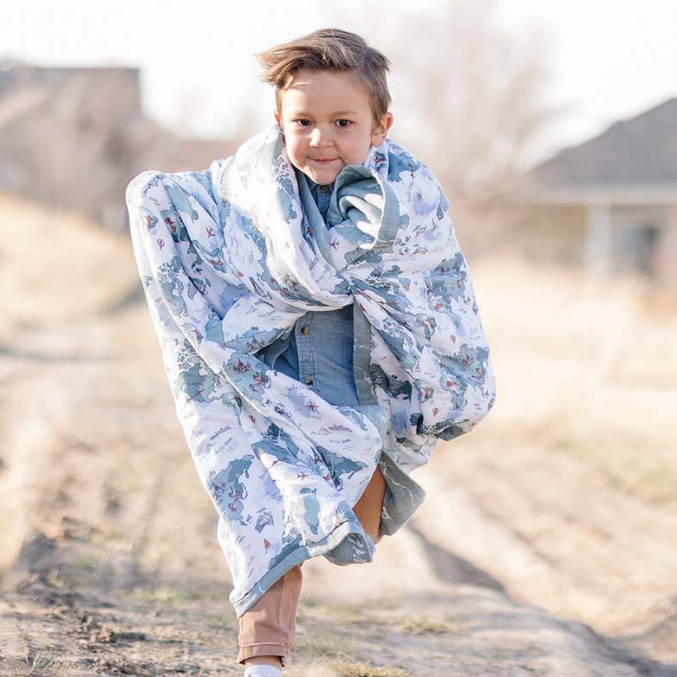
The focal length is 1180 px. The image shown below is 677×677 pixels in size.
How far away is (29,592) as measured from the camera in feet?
15.6

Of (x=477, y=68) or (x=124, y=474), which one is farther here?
(x=477, y=68)

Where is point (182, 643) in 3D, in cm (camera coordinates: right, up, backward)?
(-57, -111, -426)

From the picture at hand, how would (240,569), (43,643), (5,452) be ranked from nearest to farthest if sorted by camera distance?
(240,569) → (43,643) → (5,452)

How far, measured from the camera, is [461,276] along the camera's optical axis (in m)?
3.40

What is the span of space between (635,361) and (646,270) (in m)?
12.6

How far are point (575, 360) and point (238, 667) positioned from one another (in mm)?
10257

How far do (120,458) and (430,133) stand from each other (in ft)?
84.6

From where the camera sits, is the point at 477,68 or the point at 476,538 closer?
the point at 476,538

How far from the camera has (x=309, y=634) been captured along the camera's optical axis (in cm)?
457

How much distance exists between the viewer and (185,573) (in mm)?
5752

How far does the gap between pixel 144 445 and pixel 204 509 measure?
6.66 ft

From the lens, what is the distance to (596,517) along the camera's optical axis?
25.6 feet

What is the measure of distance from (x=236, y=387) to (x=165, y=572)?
2.80 m

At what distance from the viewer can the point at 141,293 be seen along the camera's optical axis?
77.7ft

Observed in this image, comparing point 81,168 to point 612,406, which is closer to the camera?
point 612,406

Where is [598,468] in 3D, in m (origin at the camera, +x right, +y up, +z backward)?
(2.04, -1.02, -9.21)

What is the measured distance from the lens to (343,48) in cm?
315

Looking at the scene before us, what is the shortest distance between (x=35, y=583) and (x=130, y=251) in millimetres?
25582

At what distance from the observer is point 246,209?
326 cm

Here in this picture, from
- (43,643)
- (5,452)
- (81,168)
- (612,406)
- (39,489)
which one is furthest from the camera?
(81,168)

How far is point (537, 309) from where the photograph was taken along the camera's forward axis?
16.6 metres

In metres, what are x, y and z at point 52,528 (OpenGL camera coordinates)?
(-1.50, -0.99, -6.14)
